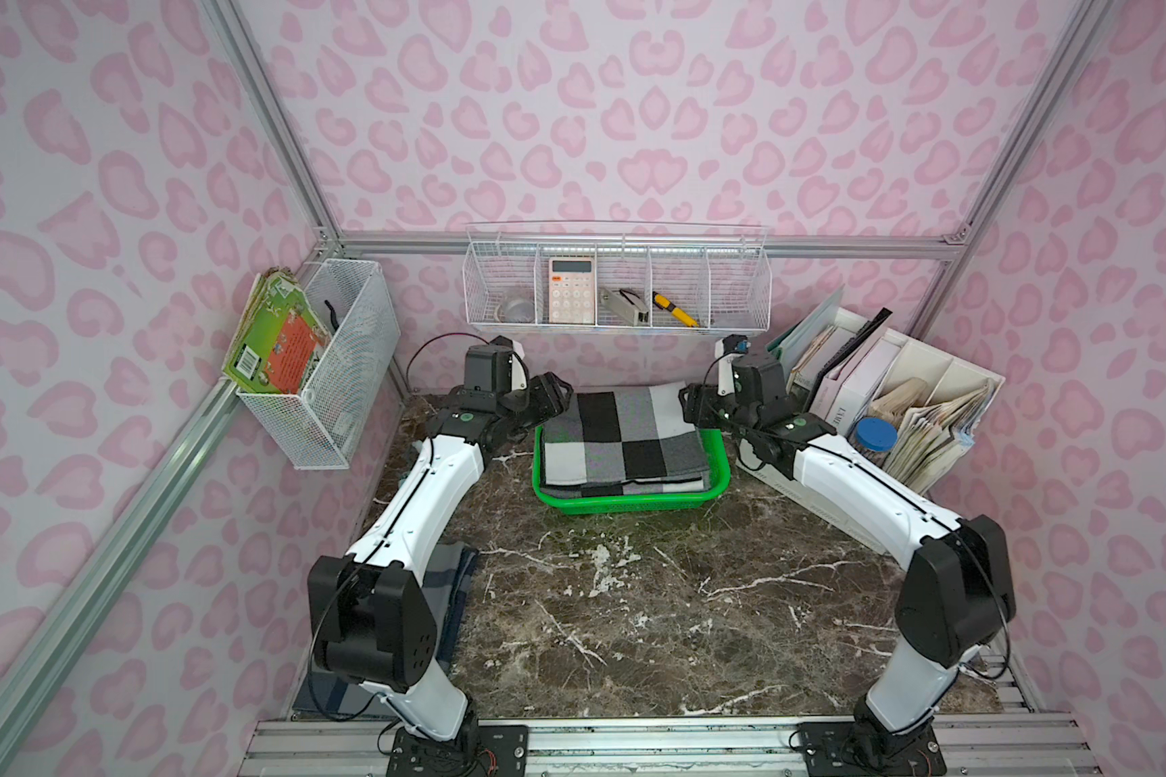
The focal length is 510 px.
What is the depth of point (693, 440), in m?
0.998
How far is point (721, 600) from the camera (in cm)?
89.9
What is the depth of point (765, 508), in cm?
102.0
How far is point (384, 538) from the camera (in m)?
0.479
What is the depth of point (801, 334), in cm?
88.0
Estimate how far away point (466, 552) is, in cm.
93.3
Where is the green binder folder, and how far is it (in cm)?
(788, 346), 86.0 cm
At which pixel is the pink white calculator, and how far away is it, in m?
(566, 305), 0.970 m
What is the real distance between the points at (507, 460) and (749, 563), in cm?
54.6
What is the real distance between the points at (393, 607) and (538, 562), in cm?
51.7
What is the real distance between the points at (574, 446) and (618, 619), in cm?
32.8
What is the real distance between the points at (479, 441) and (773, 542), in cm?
62.9
